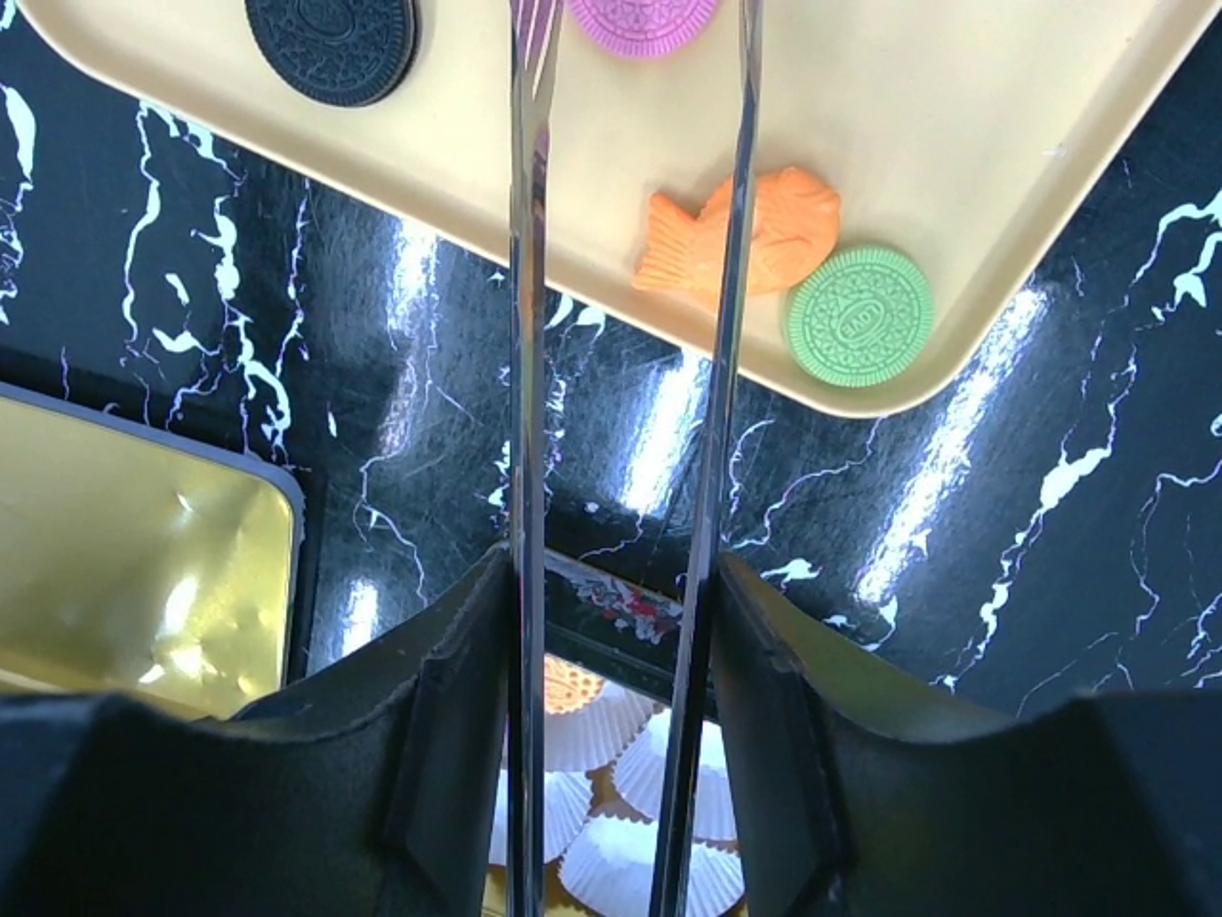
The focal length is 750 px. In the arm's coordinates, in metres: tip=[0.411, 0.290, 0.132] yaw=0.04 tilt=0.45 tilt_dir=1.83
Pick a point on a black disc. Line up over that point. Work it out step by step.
Black disc: at (340, 52)
Spot straight below the gripper: (650, 375)
Error right in the picture ~ -0.087 m
Error up in the picture ~ 0.100 m
Picture right, in the arm's axes = (cos(yaw), sin(yaw)) = (cos(0.04), sin(0.04)) = (0.999, 0.040)
Picture up, in the arm's axes = (-sin(yaw), cos(yaw)) = (-0.040, 0.999)
Move = error right * picture right + error up * picture up = -0.087 * (0.999, 0.040) + 0.100 * (-0.040, 0.999) = (-0.091, 0.096) m
New position = tip + move = (0.411, 0.290) + (-0.091, 0.096) = (0.320, 0.386) m
Length of the move = sqrt((-0.091)**2 + 0.096**2) = 0.132 m
Already lined up (within 0.02 m)? 0.132 >= 0.02, so no
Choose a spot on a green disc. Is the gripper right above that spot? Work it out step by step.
Green disc: at (860, 323)
Spot straight below the gripper: (650, 375)
Error right in the picture ~ 0.066 m
Error up in the picture ~ 0.022 m
Picture right, in the arm's axes = (cos(yaw), sin(yaw)) = (cos(0.04), sin(0.04)) = (0.999, 0.040)
Picture up, in the arm's axes = (-sin(yaw), cos(yaw)) = (-0.040, 0.999)
Move = error right * picture right + error up * picture up = 0.066 * (0.999, 0.040) + 0.022 * (-0.040, 0.999) = (0.065, 0.025) m
New position = tip + move = (0.411, 0.290) + (0.065, 0.025) = (0.476, 0.315) m
Length of the move = sqrt(0.065**2 + 0.025**2) = 0.070 m
Lined up (within 0.02 m)? 0.070 >= 0.02, so no
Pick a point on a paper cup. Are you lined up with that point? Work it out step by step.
Paper cup: at (642, 765)
Spot straight below the gripper: (650, 375)
Error right in the picture ~ -0.001 m
Error up in the picture ~ -0.159 m
Picture right, in the arm's axes = (cos(yaw), sin(yaw)) = (cos(0.04), sin(0.04)) = (0.999, 0.040)
Picture up, in the arm's axes = (-sin(yaw), cos(yaw)) = (-0.040, 0.999)
Move = error right * picture right + error up * picture up = -0.001 * (0.999, 0.040) + (-0.159) * (-0.040, 0.999) = (0.005, -0.159) m
New position = tip + move = (0.411, 0.290) + (0.005, -0.159) = (0.416, 0.131) m
Length of the move = sqrt(0.005**2 + (-0.159)**2) = 0.159 m
Lined up (within 0.02 m)? 0.159 >= 0.02, so no
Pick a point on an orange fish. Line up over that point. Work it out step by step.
Orange fish: at (795, 228)
Spot straight below the gripper: (650, 375)
Error right in the picture ~ 0.042 m
Error up in the picture ~ 0.051 m
Picture right, in the arm's axes = (cos(yaw), sin(yaw)) = (cos(0.04), sin(0.04)) = (0.999, 0.040)
Picture up, in the arm's axes = (-sin(yaw), cos(yaw)) = (-0.040, 0.999)
Move = error right * picture right + error up * picture up = 0.042 * (0.999, 0.040) + 0.051 * (-0.040, 0.999) = (0.040, 0.053) m
New position = tip + move = (0.411, 0.290) + (0.040, 0.053) = (0.451, 0.343) m
Length of the move = sqrt(0.040**2 + 0.053**2) = 0.066 m
Already lined up (within 0.02 m)? 0.066 >= 0.02, so no
